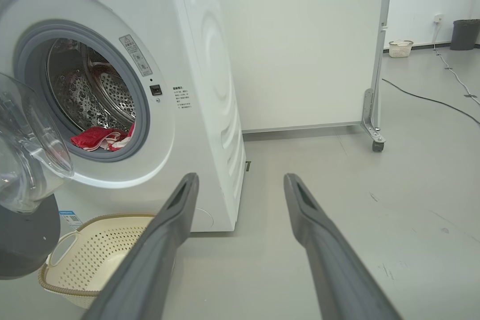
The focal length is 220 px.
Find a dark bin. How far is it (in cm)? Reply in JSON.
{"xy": [466, 27], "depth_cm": 199.8}
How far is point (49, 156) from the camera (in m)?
0.359
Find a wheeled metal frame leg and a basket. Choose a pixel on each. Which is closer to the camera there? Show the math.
Wheeled metal frame leg: at (367, 126), depth: about 97.5 cm
Basket: at (401, 47), depth: about 208.7 cm
Depths: 97.5 < 208.7
Answer: wheeled metal frame leg
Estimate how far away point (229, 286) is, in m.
0.526
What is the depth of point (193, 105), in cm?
43.2
